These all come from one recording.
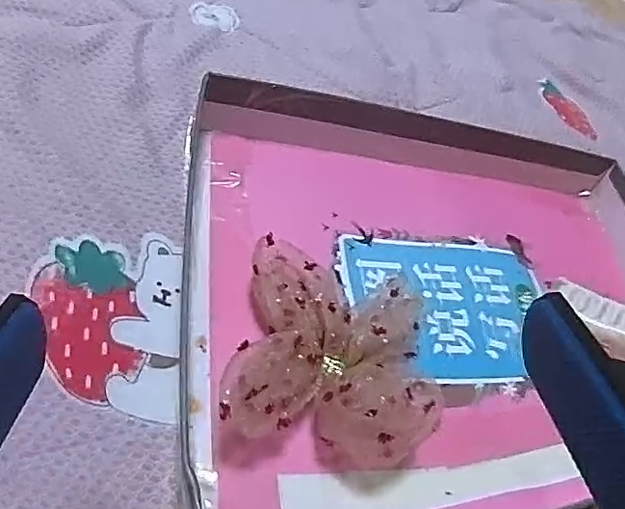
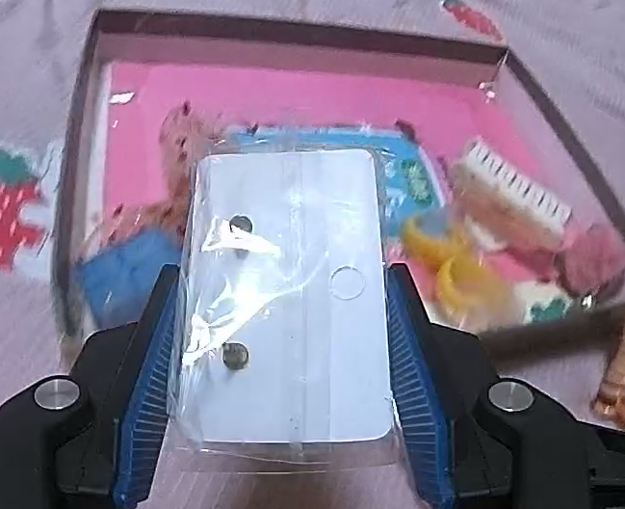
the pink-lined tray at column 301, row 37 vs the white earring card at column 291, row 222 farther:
the pink-lined tray
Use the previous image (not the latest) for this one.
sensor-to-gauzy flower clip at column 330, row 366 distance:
23 cm
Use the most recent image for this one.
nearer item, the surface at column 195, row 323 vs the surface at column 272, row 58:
the surface at column 195, row 323
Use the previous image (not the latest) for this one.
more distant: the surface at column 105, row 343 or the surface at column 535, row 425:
the surface at column 535, row 425
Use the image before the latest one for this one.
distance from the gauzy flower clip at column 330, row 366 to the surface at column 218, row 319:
6 cm
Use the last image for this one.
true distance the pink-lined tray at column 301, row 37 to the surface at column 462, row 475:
35 cm
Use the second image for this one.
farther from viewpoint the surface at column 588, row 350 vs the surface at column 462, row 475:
the surface at column 588, row 350
